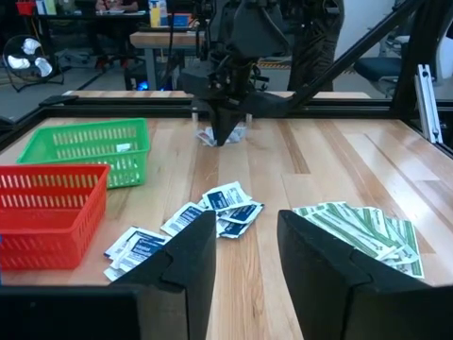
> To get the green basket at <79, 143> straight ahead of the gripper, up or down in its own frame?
Move down.
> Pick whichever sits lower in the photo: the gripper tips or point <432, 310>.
Point <432, 310> is lower in the photo.
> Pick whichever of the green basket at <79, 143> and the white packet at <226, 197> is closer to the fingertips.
The white packet is nearest.
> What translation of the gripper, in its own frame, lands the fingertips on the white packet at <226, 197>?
It's 0.005 m to the left, 0.100 m down and 0.244 m forward in the gripper's frame.
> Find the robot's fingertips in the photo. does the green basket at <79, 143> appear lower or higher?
The green basket at <79, 143> is higher in the photo.
